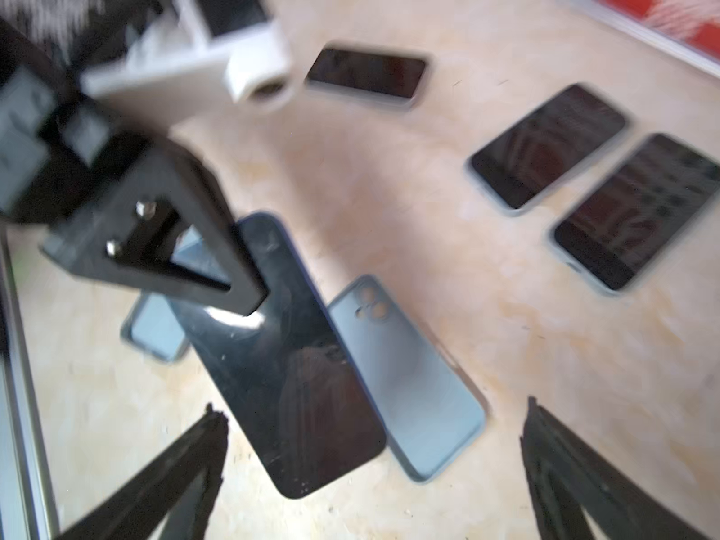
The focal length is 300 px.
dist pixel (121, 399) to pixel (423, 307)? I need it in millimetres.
Somewhere around 292 mm.
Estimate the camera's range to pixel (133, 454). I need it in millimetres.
About 277 mm from the camera.
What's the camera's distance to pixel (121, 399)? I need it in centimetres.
29.7 cm, roughly.
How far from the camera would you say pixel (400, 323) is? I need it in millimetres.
Approximately 263 mm.
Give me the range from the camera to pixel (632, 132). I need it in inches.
The camera is 10.8 in from pixel (632, 132).
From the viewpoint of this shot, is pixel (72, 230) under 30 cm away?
Yes
